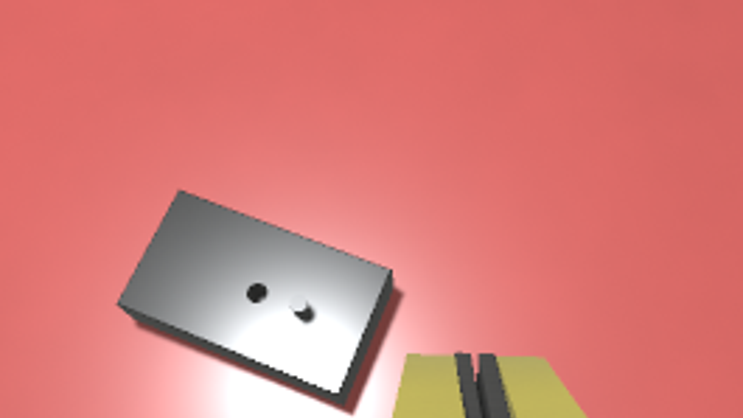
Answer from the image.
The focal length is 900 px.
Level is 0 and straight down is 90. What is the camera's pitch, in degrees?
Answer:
68
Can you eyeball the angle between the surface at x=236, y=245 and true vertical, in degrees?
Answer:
90
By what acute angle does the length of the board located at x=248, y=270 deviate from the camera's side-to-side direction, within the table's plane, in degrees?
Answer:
23
